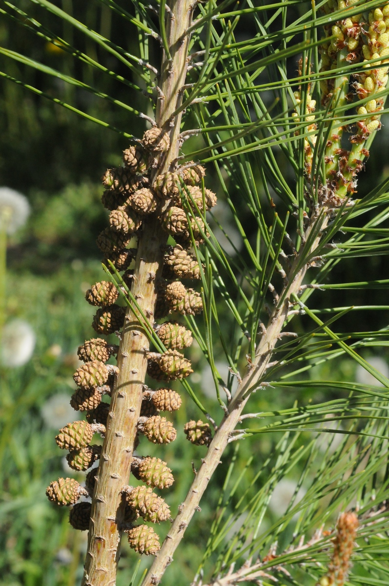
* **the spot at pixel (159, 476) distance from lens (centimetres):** 34
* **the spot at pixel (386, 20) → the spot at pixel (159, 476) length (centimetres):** 21
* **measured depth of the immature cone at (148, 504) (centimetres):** 33
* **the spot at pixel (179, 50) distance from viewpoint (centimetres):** 33
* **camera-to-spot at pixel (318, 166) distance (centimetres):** 33
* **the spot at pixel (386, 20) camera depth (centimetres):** 33
